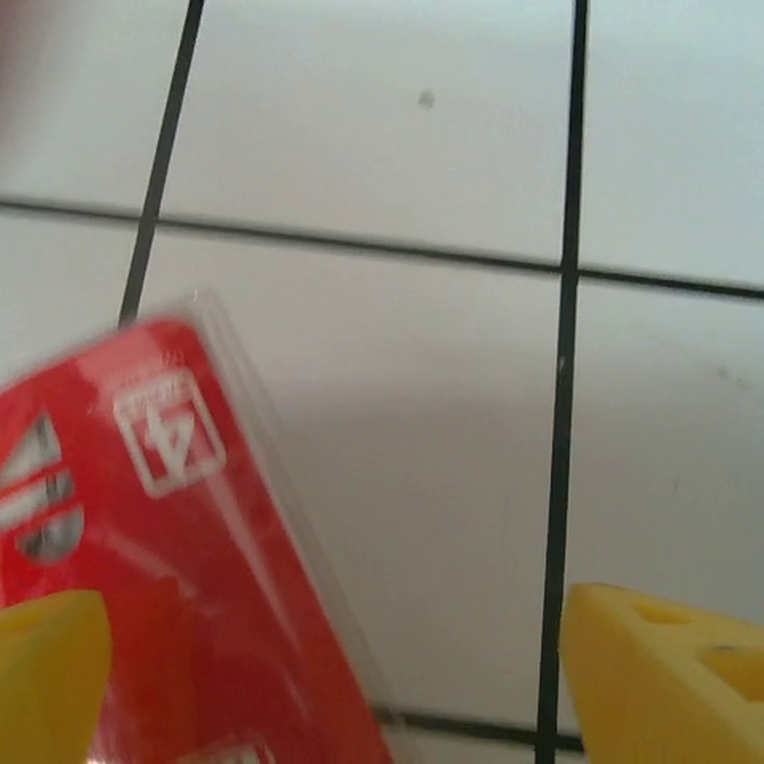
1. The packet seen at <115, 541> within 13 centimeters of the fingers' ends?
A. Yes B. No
A
